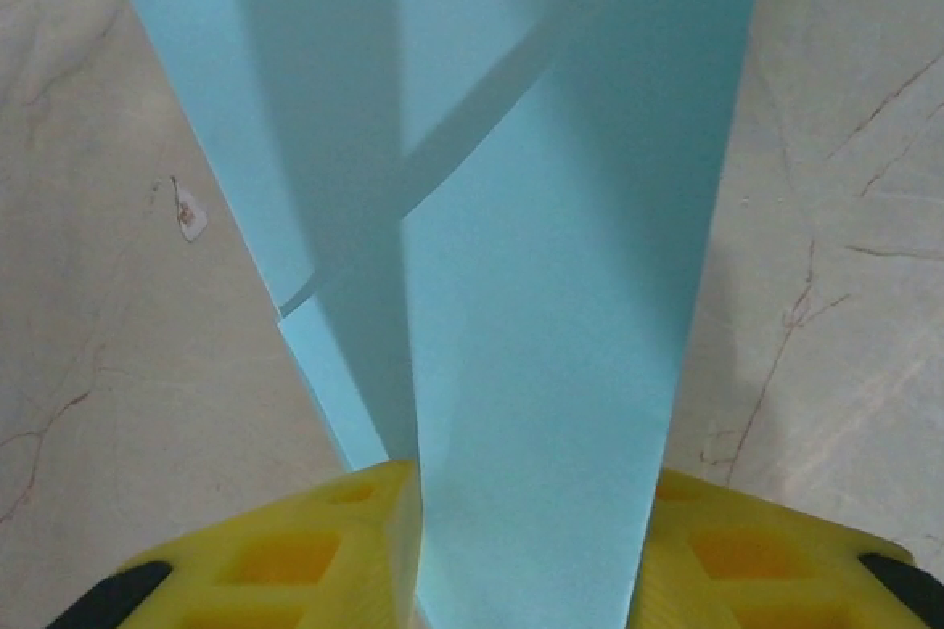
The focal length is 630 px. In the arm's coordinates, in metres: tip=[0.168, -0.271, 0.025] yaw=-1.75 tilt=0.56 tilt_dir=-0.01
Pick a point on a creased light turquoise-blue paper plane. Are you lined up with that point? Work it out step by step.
Creased light turquoise-blue paper plane: at (452, 78)
Where the gripper would land: (511, 495)
Offset right in the image: about -0.010 m
Offset up in the image: about 0.065 m
Image right, in the arm's axes = (cos(yaw), sin(yaw)) = (cos(-1.75), sin(-1.75)) = (-0.178, -0.984)
Image up, in the arm's axes = (-sin(yaw), cos(yaw)) = (0.984, -0.178)
Move = offset right * image right + offset up * image up = -0.010 * (-0.178, -0.984) + 0.065 * (0.984, -0.178) = (0.066, -0.002) m
Goal = tip + move = (0.168, -0.271) + (0.066, -0.002) = (0.234, -0.273) m
Length of the move = sqrt(0.066^2 + (-0.002)^2) = 0.066 m
Lined up (within 0.02 m)? 0.066 >= 0.02, so no
